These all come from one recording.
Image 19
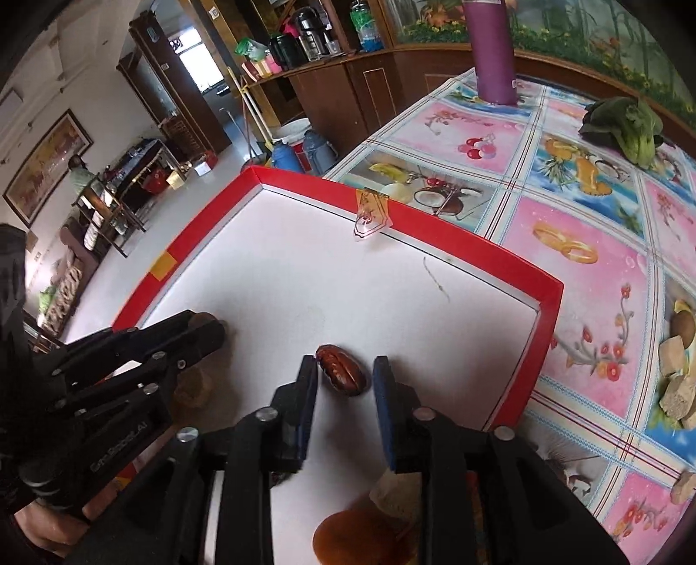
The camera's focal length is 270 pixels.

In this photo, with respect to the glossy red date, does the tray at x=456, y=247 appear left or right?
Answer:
right
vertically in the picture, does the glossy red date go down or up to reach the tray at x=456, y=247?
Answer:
up
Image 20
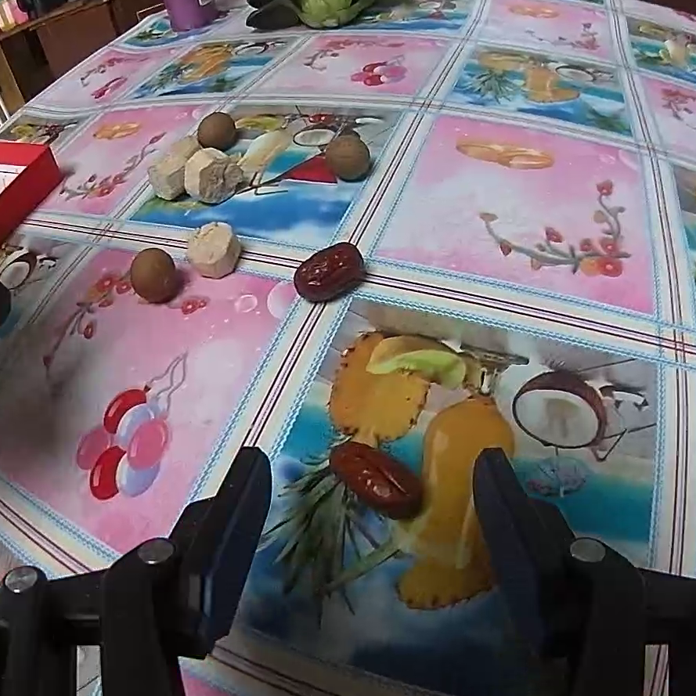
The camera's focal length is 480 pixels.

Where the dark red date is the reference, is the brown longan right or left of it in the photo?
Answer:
left
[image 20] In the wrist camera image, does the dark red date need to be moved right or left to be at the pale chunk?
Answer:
left
